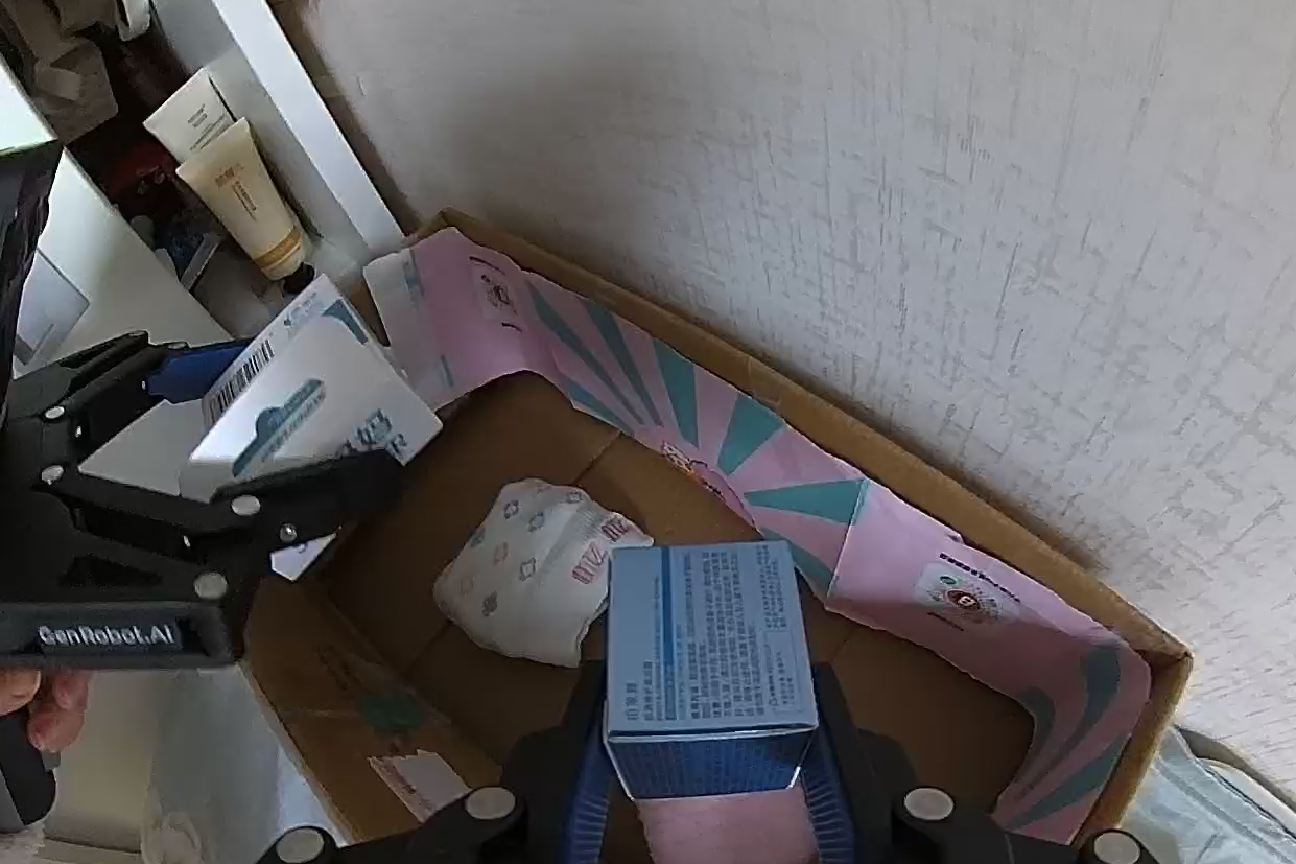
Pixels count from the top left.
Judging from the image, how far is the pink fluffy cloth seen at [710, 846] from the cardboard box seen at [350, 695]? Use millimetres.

About 135 millimetres apart.

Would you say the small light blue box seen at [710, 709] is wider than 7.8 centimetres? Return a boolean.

false

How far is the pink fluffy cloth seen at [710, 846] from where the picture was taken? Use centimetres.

Around 19 centimetres.

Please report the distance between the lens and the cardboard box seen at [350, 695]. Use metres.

Looks like 0.20 metres.

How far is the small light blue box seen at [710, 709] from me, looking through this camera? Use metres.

Somewhere near 0.10 metres.

